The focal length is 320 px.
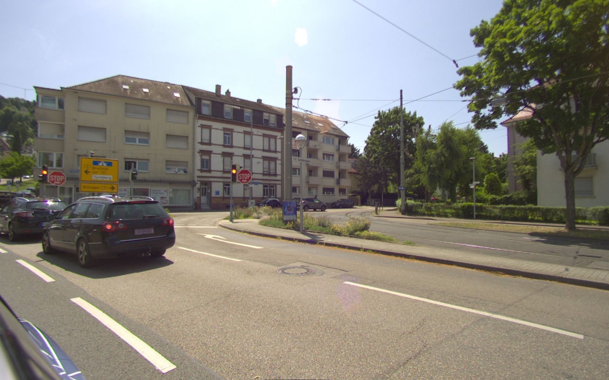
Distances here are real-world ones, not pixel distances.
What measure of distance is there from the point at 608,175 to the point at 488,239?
16813mm

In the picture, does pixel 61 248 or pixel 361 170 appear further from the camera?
pixel 361 170

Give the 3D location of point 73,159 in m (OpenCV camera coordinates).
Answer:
(-23.16, -2.90, 32.45)

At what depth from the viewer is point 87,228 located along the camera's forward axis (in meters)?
6.58

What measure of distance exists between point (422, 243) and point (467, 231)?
672cm

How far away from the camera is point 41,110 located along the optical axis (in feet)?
104

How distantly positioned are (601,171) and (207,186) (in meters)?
37.4

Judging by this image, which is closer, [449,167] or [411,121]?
[449,167]

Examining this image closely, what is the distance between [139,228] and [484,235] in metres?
13.7

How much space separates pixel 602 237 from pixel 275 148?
37.8 meters

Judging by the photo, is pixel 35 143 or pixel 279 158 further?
pixel 279 158

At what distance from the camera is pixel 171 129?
122 ft

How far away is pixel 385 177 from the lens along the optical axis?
58.4 meters

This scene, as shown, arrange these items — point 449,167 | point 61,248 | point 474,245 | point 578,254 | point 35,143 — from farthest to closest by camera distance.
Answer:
point 35,143
point 449,167
point 474,245
point 578,254
point 61,248

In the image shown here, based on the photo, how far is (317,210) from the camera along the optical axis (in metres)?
37.3

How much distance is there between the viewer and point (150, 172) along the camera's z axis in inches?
1414

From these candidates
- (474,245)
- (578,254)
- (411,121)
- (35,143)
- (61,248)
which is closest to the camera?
(61,248)

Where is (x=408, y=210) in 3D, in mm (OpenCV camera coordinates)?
(9719, 1879, 28416)

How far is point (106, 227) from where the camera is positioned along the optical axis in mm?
6479

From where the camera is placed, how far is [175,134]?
37.4m

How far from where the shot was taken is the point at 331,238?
10.7 metres

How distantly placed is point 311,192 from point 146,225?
1712 inches

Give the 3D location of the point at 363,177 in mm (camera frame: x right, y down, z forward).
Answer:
(13345, -2329, 66315)
